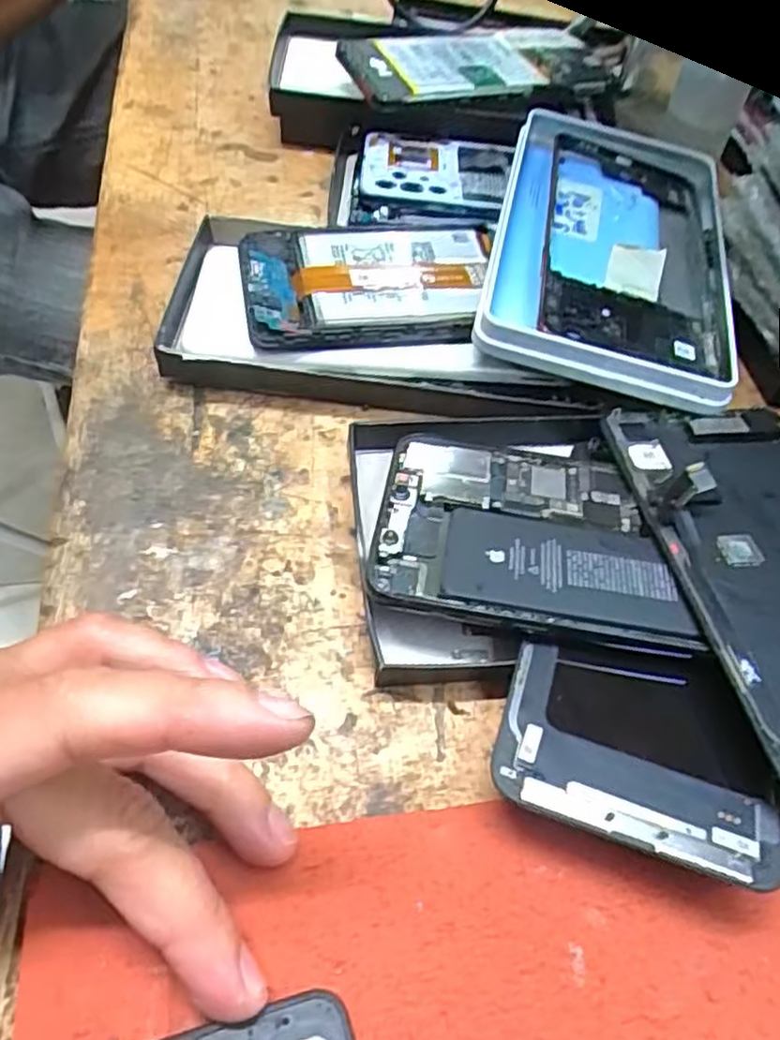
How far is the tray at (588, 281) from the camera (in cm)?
31.4
